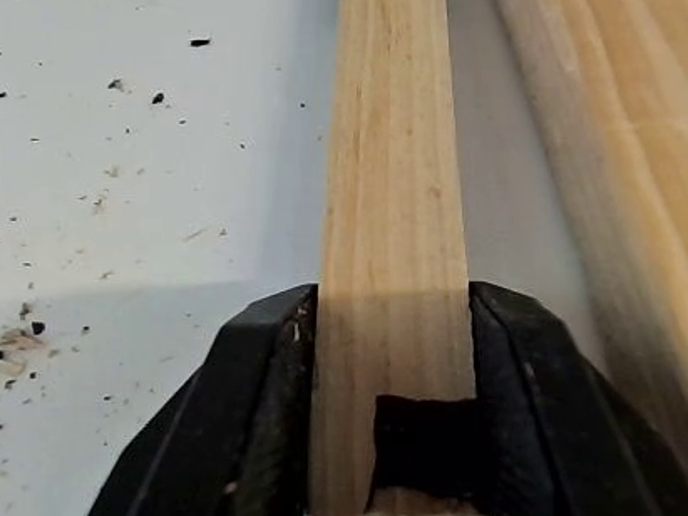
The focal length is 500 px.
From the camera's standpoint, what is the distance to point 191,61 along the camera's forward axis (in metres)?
0.141

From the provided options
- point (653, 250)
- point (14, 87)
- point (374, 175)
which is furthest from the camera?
point (14, 87)

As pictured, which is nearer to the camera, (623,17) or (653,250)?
(653,250)

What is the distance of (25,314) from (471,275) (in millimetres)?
97

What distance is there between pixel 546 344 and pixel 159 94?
0.384 feet

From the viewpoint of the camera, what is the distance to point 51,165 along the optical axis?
0.131m

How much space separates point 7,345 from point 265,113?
0.254ft

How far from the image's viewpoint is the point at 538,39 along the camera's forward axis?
11.8 cm

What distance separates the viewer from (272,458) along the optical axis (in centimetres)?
6.6

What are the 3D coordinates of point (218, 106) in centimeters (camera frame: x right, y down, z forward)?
(-3.2, -3.9, 13.5)

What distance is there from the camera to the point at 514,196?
119mm

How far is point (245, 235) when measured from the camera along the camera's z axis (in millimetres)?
119

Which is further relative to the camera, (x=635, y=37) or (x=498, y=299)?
(x=635, y=37)

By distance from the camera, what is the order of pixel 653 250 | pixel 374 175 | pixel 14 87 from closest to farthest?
pixel 653 250 → pixel 374 175 → pixel 14 87

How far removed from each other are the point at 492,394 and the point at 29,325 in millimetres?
97

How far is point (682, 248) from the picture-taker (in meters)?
0.080

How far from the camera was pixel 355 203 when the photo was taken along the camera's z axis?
0.100 m

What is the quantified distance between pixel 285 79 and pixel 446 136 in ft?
0.174

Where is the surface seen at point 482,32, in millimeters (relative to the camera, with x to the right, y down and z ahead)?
(38, -62, 138)

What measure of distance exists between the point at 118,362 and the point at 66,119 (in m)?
0.068

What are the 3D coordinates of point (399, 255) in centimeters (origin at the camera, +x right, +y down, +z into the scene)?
(1.0, 0.0, 9.3)

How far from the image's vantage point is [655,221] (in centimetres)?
8.3
